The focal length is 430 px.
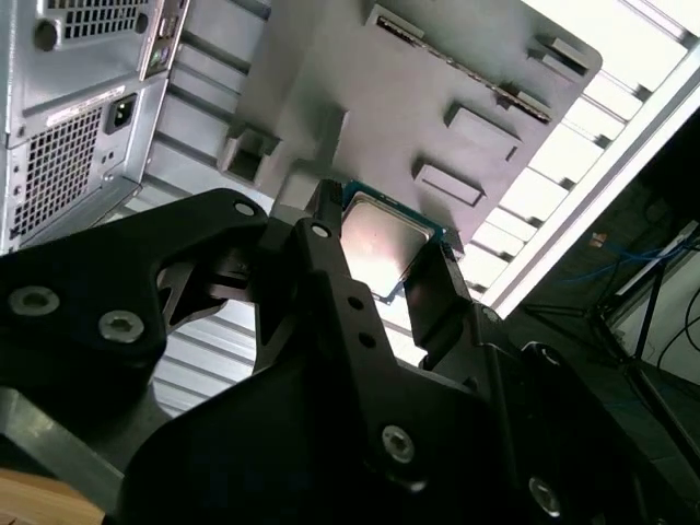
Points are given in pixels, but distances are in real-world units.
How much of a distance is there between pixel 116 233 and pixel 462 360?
0.271 ft

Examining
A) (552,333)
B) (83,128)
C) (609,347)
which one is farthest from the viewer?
(552,333)

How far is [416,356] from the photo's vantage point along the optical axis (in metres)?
0.457

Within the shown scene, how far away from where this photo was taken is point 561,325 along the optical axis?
1.387 meters

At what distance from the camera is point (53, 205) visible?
260 millimetres

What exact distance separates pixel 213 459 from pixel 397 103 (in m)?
0.299

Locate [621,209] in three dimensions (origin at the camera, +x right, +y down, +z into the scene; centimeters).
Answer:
(80.4, -14.9, 126.3)

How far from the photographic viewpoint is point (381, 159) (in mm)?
338

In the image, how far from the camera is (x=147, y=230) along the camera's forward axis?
0.284 ft

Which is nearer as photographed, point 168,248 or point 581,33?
point 168,248

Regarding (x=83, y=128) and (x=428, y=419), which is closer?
(x=428, y=419)

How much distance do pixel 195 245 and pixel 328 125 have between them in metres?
0.238

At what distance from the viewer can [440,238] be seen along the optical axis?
147 mm

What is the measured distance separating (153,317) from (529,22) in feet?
1.021

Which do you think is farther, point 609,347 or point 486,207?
point 609,347

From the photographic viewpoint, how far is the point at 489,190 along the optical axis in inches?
13.70

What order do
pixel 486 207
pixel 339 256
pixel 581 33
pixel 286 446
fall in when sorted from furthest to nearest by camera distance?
pixel 486 207
pixel 581 33
pixel 339 256
pixel 286 446

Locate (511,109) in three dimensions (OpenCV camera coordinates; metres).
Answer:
(0.110, -0.102, 0.291)

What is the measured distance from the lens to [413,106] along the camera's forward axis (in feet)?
1.038

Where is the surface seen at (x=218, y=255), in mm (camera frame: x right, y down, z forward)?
(-31, -1, 102)

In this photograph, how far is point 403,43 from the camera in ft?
0.966

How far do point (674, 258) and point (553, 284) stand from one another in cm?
32.8

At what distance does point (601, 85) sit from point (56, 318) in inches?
14.13
